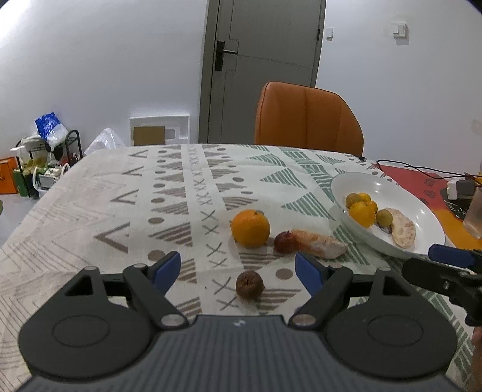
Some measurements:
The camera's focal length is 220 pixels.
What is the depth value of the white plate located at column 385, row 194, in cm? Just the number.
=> 34.0
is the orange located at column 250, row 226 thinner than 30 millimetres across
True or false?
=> false
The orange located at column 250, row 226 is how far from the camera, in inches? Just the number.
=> 9.1
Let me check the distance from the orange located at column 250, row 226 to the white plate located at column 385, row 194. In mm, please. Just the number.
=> 277
